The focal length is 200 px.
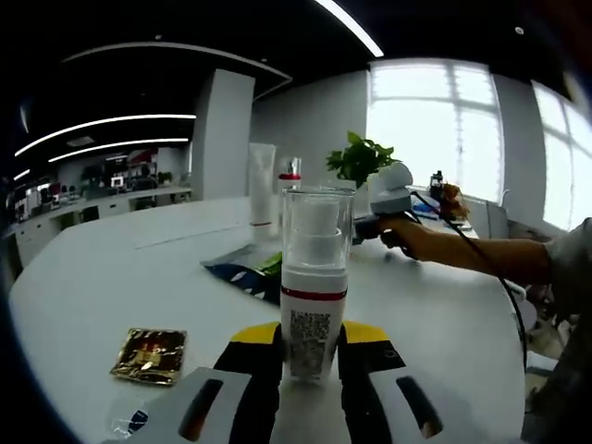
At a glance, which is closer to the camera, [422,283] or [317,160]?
[422,283]

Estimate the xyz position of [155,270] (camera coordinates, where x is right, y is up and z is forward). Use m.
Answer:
(-0.211, -0.054, 0.214)

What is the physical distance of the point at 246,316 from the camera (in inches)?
6.38

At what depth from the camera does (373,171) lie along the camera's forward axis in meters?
0.800

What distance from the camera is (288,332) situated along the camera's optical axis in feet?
0.271

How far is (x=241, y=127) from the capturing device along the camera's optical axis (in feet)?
8.494

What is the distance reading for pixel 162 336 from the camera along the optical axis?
11.5 centimetres

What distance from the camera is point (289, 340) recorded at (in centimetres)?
8.3

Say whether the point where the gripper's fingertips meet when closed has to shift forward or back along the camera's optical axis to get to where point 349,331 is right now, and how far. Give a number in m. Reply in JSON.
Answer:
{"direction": "back", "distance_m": 0.034}

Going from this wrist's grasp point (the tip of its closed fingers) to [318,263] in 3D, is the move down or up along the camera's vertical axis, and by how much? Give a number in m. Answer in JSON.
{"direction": "up", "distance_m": 0.039}

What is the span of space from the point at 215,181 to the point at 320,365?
291.6 centimetres

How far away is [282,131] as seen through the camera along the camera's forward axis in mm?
2860

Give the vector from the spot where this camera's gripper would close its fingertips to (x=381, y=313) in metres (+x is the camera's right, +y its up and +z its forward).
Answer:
(0.079, -0.030, 0.050)

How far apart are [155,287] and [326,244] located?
0.226 metres

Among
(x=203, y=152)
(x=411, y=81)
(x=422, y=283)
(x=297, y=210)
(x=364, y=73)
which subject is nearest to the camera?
(x=297, y=210)

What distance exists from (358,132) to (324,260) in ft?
8.262

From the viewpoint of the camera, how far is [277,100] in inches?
110.20

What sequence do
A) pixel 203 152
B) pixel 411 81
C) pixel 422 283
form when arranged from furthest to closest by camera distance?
pixel 203 152
pixel 411 81
pixel 422 283

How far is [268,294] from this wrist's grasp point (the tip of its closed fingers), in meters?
0.081

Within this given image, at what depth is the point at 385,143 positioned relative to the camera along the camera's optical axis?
2009 millimetres

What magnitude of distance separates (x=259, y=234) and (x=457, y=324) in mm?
342

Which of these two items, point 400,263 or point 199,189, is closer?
point 400,263

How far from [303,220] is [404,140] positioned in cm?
233.8

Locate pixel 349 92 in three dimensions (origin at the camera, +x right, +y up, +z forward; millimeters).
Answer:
(587, 1869, 2068)

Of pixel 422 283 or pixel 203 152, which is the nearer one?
pixel 422 283

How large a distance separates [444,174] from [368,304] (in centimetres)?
211.7

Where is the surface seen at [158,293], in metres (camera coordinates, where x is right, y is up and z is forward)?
(-0.167, -0.070, 0.169)
